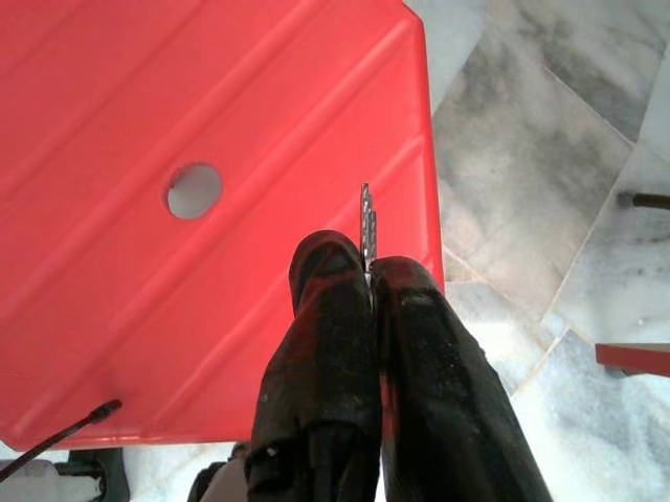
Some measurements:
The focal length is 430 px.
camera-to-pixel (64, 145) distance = 8.9 inches
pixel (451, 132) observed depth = 26.8 inches
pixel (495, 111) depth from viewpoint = 27.0 inches
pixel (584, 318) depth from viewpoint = 26.0 inches
